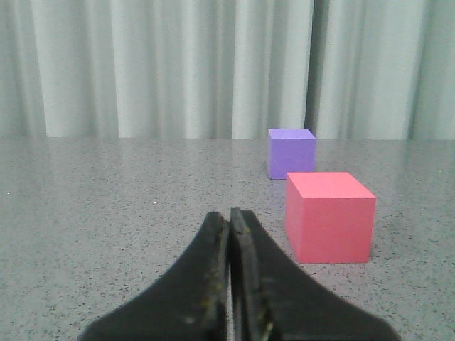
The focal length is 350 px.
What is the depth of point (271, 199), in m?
0.420
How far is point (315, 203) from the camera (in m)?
0.281
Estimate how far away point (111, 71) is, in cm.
68.7
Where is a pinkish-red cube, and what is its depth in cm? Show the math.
Location: (329, 218)
Endpoints: (330, 172), (330, 262)
Size in pixels = 262 - 172 = 90 px
Physical size: about 8.0 cm
Distance from the camera = focal length * physical size / size in pixels = 350 * 8.0 / 90 = 31.1 cm
